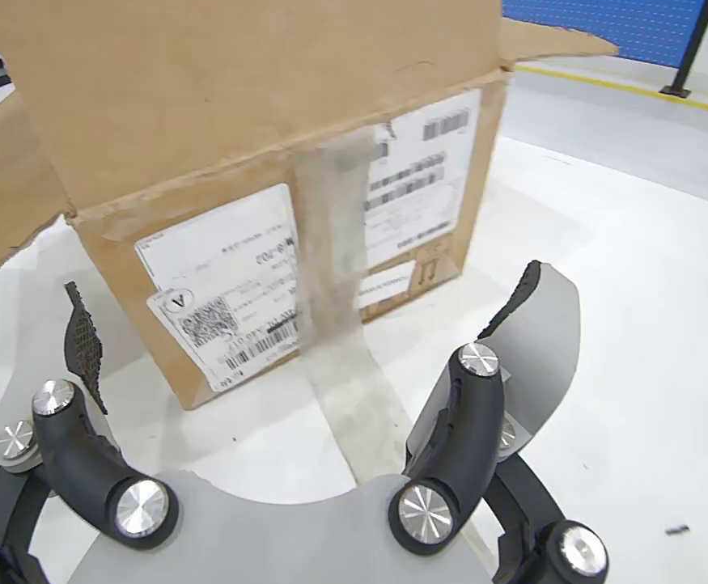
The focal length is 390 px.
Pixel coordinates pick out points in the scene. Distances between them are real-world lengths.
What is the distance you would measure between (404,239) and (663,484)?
195 millimetres

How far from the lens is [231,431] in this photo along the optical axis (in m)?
0.247

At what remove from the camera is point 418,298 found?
1.044ft

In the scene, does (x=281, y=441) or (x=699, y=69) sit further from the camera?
(x=699, y=69)

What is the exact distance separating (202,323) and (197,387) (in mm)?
52

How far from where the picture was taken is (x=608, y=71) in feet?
7.818

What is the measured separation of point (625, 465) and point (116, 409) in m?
0.311

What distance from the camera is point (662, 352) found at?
285mm

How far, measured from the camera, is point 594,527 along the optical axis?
0.215 meters

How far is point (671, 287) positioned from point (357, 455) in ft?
0.914

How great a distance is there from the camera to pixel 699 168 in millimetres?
1676

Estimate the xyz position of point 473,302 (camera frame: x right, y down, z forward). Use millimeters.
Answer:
(88, 10, 315)

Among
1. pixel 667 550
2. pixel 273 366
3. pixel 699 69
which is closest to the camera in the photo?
pixel 667 550

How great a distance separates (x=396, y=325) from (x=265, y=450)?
124 mm

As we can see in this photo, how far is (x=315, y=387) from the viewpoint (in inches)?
10.59

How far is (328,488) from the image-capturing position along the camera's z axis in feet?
0.736

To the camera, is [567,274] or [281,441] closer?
[281,441]

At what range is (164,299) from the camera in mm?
200

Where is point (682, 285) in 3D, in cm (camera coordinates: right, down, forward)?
(25.5, -0.4, 32.6)

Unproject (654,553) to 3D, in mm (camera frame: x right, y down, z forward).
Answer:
(145, 127, 207)

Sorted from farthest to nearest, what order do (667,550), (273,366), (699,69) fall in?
(699,69)
(273,366)
(667,550)

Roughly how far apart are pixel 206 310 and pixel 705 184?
2.063 metres

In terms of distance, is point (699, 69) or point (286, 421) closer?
point (286, 421)
